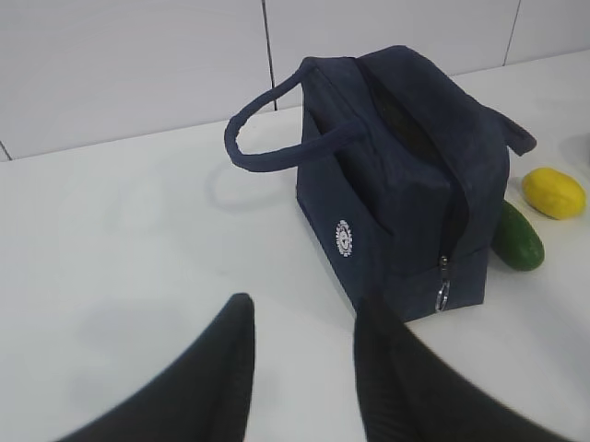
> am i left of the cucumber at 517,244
Yep
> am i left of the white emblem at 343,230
Yep
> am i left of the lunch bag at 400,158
Yep
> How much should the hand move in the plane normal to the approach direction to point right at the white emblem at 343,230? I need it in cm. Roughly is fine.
4 centimeters right and 10 centimeters down.
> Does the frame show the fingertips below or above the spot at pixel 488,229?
Below.
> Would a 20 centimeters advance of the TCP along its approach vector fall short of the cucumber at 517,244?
Yep
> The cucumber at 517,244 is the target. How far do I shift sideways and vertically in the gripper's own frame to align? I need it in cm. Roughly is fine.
22 centimeters right and 13 centimeters down.
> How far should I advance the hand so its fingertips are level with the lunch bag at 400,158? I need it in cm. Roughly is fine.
Approx. 23 centimeters.
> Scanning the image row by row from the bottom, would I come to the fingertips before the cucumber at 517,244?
Yep.
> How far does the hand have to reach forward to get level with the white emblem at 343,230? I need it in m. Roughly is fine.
0.29 meters forward.
